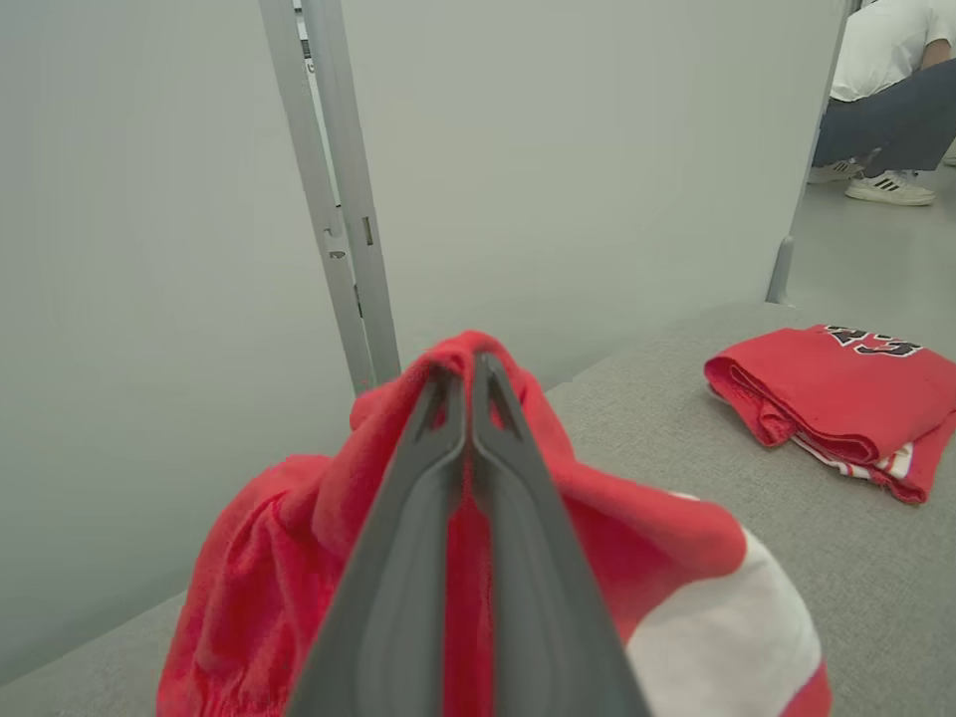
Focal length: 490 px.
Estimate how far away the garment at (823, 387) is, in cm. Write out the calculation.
Actual size: about 18.5 cm
Edge pixels: (727, 348), (949, 438)
Apparent size = sqrt((949 - 727)^2 + (438 - 348)^2) = 240 px
Depth = focal length * actual size / apparent size = 490 * 18.5 / 240 = 37.8 cm
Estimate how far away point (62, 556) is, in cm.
53.2
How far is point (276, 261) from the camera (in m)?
0.539
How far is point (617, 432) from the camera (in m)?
0.419
